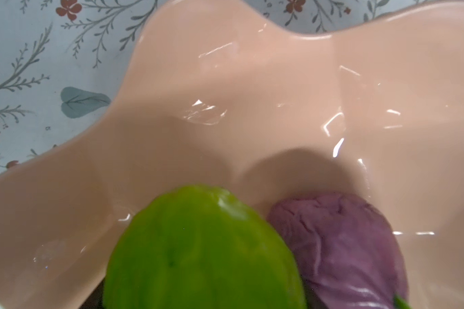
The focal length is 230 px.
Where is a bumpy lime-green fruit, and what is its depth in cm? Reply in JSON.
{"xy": [171, 274], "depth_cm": 5.9}
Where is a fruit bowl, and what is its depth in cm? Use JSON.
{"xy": [255, 109], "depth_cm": 10.9}
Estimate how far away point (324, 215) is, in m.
0.102
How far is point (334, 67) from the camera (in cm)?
9.6
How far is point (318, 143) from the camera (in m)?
0.121
